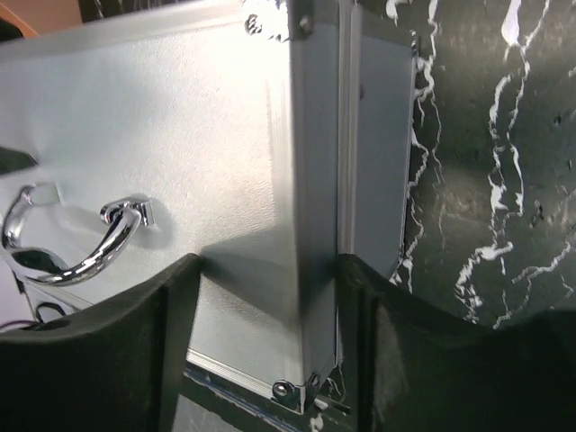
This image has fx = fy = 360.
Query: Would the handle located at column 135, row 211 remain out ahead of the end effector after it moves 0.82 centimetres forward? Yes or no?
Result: yes
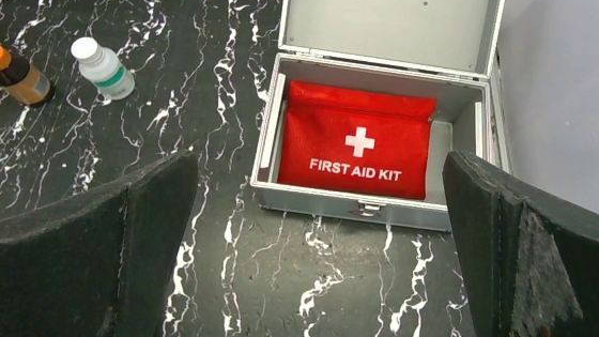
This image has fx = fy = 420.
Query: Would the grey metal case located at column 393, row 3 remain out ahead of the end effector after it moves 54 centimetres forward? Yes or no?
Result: no
